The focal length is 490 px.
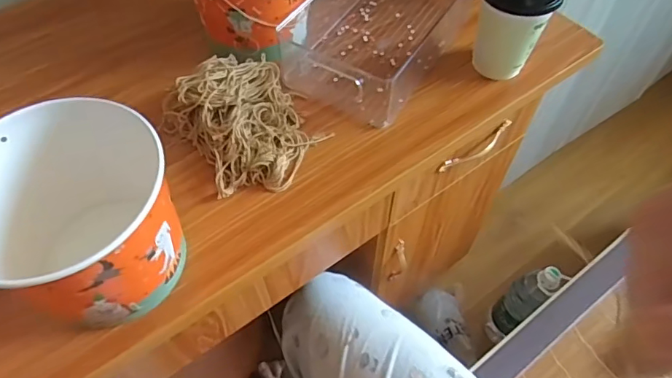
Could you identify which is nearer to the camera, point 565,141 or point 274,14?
point 274,14

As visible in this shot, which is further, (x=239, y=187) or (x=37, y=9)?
(x=37, y=9)

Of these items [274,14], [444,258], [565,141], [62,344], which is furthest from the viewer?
[565,141]

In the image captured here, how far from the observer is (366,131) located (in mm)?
558

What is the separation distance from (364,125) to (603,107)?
106.6cm

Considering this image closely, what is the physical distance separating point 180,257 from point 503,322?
0.830m

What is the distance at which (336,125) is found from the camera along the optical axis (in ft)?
1.840

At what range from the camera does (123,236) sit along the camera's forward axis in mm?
338

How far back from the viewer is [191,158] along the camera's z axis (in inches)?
20.81

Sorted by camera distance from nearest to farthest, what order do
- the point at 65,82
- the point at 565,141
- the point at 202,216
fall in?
the point at 202,216, the point at 65,82, the point at 565,141

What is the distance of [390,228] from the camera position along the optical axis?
0.715 meters

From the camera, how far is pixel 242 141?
51.4 cm

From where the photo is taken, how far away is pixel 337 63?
60.6 centimetres

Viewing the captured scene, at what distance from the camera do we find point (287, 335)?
70.6 centimetres

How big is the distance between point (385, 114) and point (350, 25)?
164mm

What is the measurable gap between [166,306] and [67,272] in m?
0.133

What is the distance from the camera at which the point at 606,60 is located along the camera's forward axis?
3.792 ft

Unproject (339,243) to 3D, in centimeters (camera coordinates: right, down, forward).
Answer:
(0.4, 7.0, 62.7)

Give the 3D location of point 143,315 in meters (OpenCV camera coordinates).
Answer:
(-0.172, 0.113, 0.434)

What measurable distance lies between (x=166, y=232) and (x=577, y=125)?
4.187 ft

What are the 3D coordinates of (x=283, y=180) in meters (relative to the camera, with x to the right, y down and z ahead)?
(-0.056, -0.009, 0.513)

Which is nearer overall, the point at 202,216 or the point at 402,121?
the point at 202,216

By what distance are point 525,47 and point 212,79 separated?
359 mm
